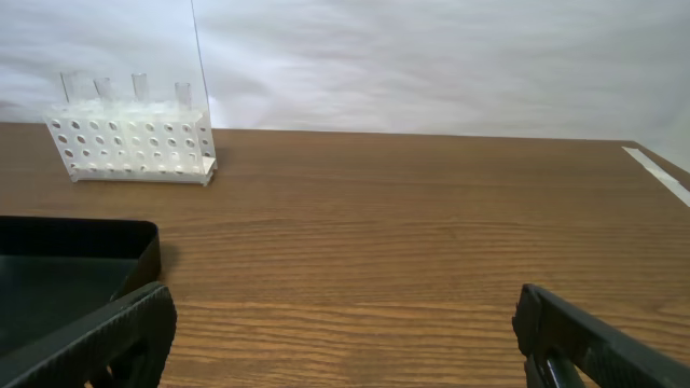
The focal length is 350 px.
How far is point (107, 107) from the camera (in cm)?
43.2
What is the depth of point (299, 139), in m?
0.588
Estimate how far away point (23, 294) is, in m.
0.294
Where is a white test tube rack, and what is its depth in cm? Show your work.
Pixel: (140, 139)
Endpoints: (48, 126), (210, 130)
Apparent size = sqrt((210 - 48)^2 + (130 - 126)^2) = 162 px
Real size ≈ 18.6 cm
Depth = focal length * real size / apparent size = 350 * 18.6 / 162 = 40.2 cm
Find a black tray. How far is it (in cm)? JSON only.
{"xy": [76, 262], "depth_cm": 32.8}
